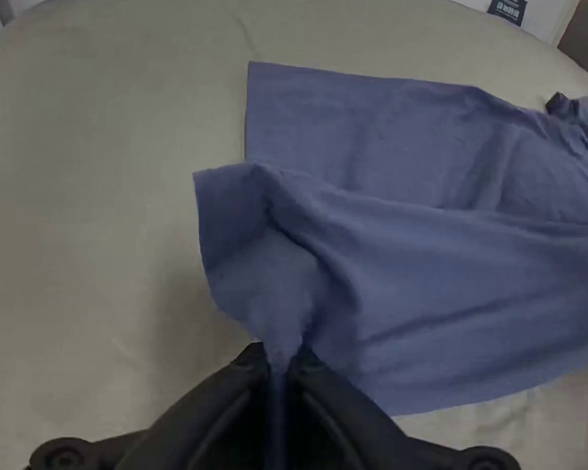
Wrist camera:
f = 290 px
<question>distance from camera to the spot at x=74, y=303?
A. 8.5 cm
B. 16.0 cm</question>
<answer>B.</answer>
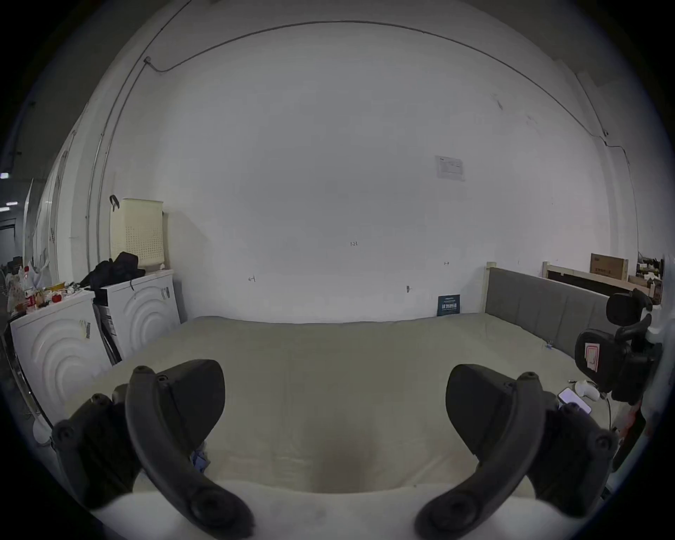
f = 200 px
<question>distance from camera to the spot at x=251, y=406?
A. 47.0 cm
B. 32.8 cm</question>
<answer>A.</answer>
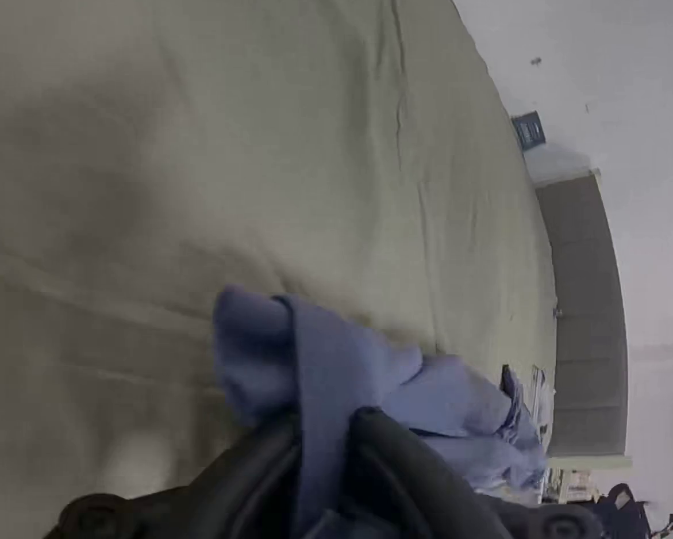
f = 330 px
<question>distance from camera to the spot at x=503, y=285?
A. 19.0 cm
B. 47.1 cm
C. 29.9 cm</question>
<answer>B.</answer>
